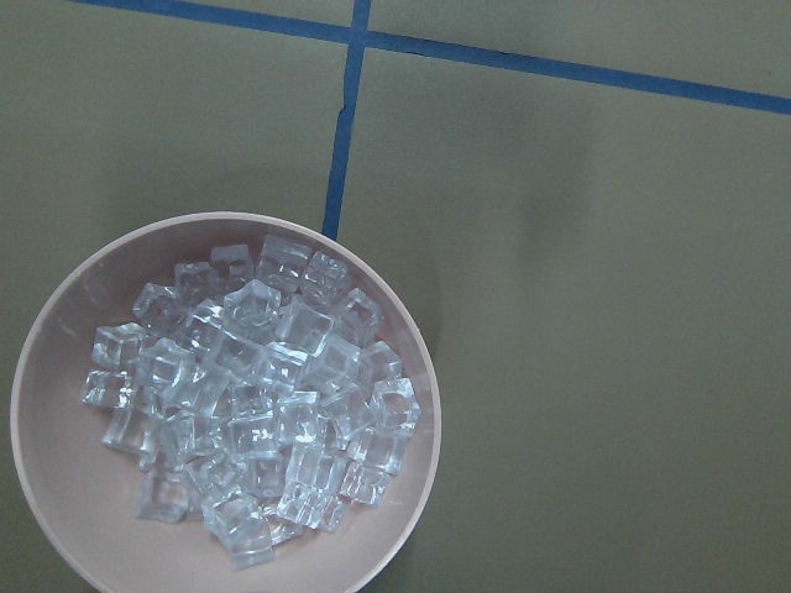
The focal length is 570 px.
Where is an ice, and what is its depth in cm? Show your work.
Location: (116, 345)
Edges: (113, 369), (122, 325)
Apparent span = sqrt((122 - 113)^2 + (369 - 325)^2) = 45 px
Actual span: about 2.4 cm
Depth = focal length * actual span / apparent span = 570 * 2.4 / 45 = 30.4 cm
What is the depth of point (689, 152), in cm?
36.8
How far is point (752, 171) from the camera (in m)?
0.370
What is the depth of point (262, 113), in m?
0.358
